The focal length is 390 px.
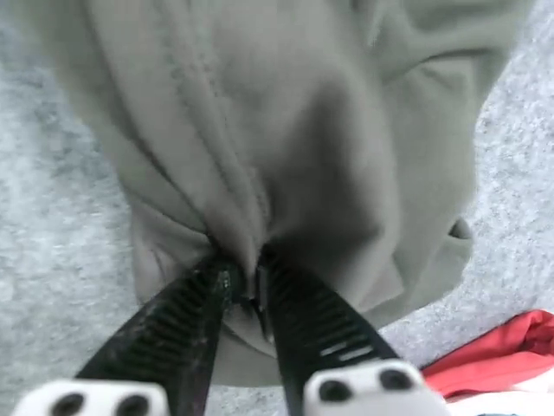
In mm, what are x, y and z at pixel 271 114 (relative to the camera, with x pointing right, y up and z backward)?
(0, 24, -106)

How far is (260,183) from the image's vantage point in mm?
117

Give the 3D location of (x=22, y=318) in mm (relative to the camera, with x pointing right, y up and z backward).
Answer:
(-78, -36, -123)

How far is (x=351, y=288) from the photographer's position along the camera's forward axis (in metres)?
0.122

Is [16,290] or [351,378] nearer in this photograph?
[351,378]

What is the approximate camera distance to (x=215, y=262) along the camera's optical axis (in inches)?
4.73

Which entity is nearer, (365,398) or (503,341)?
(365,398)

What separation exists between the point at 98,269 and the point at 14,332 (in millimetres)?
33

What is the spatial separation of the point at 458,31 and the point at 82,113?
10.8 centimetres

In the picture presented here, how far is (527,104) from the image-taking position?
16.6cm

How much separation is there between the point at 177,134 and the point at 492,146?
0.137m

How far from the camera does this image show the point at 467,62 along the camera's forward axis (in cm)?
12.6

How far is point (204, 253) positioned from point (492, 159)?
0.133 m

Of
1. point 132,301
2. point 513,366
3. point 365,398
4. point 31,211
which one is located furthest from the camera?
point 513,366

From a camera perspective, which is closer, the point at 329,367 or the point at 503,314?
the point at 329,367

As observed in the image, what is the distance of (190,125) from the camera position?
0.103 meters

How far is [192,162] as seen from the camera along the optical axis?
0.107 metres

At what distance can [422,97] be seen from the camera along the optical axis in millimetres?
124

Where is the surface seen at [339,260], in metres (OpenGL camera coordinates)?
(0.021, -0.018, -0.122)

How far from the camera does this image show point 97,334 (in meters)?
0.137

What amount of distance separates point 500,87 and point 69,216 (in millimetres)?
162

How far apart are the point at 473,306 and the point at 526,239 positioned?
0.048 m

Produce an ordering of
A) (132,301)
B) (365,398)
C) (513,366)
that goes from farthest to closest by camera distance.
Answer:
(513,366) > (132,301) > (365,398)
